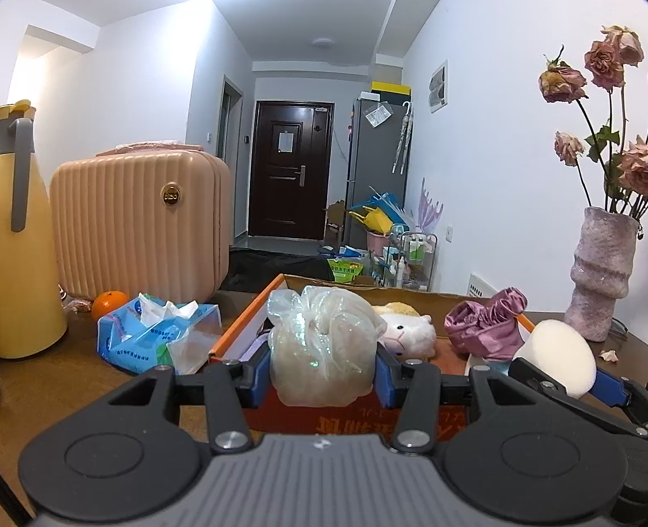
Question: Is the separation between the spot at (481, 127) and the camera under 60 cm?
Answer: no

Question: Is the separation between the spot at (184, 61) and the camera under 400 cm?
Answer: yes

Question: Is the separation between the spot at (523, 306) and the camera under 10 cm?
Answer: no

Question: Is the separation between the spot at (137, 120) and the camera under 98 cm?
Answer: no

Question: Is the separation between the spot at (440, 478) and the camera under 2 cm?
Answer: no

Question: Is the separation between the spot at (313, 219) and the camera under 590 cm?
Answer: yes

